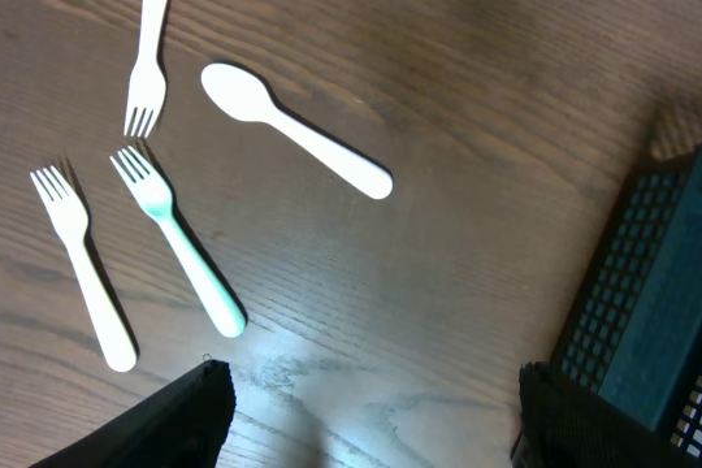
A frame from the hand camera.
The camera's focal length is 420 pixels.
Question: Which way should the gripper drift, right or left, to bump into the white fork near (64,206)?
Answer: left

Question: Measuring horizontal pixel position from the image's left edge, is the white fork near (64,206) nearer to that edge than the large white spoon near (234,89)?
Answer: yes

